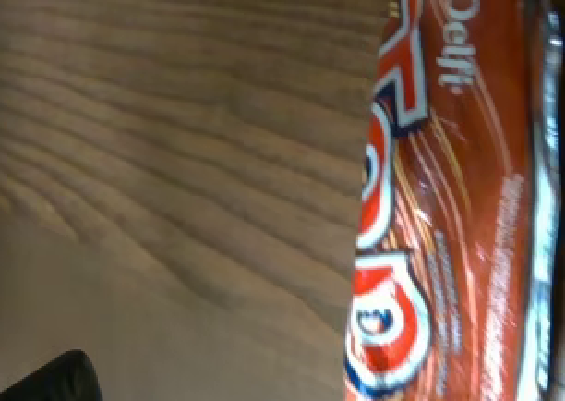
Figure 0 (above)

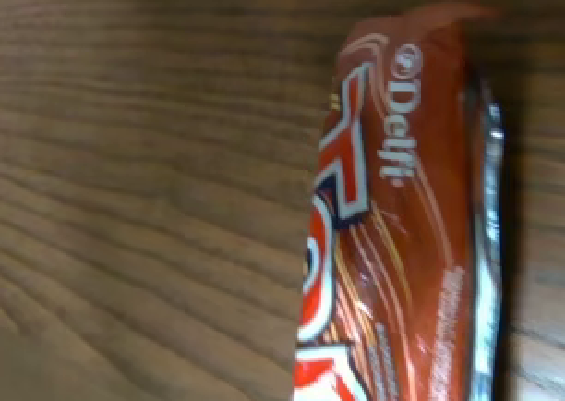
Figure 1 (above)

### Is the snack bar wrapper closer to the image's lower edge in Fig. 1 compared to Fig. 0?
yes

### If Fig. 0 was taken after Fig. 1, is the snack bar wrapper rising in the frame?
yes

